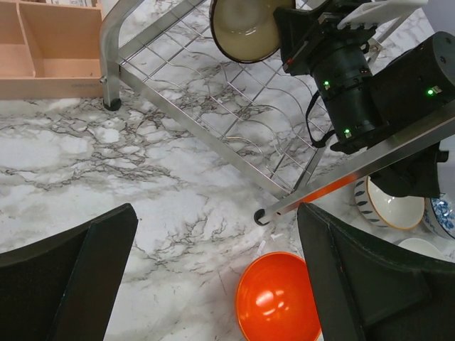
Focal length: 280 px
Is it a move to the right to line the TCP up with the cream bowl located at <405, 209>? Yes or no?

yes

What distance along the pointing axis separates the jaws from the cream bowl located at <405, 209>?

0.158 m

